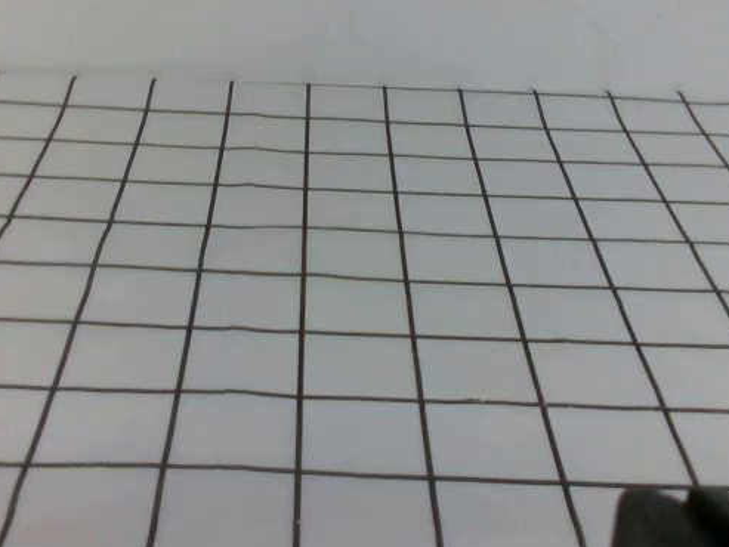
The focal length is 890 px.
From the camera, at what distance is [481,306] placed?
0.41 meters

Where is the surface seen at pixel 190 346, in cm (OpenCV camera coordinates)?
(-7.2, 3.0, 36.6)

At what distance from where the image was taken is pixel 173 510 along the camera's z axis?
302 millimetres

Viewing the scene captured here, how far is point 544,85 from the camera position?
0.58m

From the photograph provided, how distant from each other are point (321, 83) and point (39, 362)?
0.28m

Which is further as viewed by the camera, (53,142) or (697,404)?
(53,142)

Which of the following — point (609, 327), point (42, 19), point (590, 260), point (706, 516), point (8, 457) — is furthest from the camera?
point (42, 19)

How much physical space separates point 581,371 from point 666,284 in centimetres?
8.3

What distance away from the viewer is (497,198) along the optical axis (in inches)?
18.91

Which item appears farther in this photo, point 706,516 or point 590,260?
point 590,260

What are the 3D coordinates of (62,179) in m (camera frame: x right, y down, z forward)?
(-0.154, -0.048, 0.455)

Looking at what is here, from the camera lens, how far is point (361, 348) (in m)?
0.38

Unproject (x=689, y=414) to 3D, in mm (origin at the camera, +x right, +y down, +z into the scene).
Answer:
(130, 57, 367)

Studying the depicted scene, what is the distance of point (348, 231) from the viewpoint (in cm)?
44.3

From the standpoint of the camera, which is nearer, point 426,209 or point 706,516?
point 706,516

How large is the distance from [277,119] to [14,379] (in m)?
0.24

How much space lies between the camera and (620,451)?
0.35 metres

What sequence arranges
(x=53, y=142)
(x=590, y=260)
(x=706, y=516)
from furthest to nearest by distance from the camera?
(x=53, y=142)
(x=590, y=260)
(x=706, y=516)

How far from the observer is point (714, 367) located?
1.283ft

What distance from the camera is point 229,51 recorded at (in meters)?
0.55

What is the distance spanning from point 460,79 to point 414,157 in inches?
3.73

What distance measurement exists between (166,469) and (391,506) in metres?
0.08

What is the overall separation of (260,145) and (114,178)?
3.32 inches
